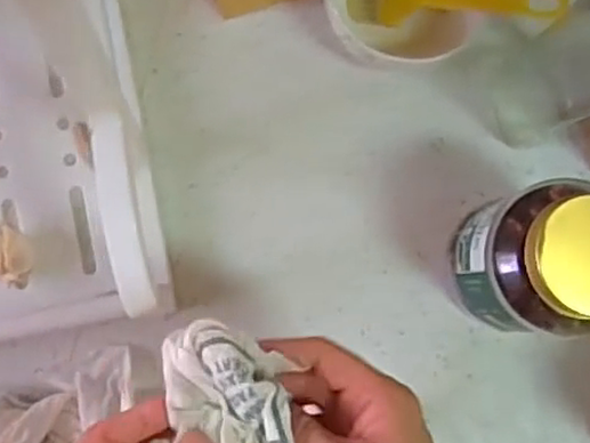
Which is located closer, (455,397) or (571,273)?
(571,273)

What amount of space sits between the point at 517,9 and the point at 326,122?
138 millimetres

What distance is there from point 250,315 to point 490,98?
0.713ft

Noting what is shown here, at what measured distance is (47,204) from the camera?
1.579 feet

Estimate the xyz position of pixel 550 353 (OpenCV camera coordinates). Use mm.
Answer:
(169, 87, 504)

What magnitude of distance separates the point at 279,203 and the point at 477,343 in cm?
16.0

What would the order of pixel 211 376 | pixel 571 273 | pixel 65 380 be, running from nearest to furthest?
pixel 211 376, pixel 571 273, pixel 65 380

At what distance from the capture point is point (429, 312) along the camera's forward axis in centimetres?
49.8

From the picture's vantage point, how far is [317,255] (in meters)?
0.499

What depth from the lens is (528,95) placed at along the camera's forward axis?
0.512m

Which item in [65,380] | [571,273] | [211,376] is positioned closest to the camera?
[211,376]

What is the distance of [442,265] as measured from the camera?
0.501 meters

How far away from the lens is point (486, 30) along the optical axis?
493 millimetres

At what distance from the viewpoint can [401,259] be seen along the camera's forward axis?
1.644 feet

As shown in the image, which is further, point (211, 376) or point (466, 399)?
point (466, 399)

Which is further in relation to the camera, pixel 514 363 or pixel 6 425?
pixel 514 363

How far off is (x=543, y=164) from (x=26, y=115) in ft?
1.124

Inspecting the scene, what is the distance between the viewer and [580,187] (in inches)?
17.07

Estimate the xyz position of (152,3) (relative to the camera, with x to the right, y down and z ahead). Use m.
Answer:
(-0.096, -0.146, 0.507)

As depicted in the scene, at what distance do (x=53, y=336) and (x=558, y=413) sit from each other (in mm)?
331

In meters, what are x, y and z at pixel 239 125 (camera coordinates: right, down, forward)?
(-0.037, -0.064, 0.505)

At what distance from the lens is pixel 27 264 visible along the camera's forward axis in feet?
1.508

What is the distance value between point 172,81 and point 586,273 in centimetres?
28.2
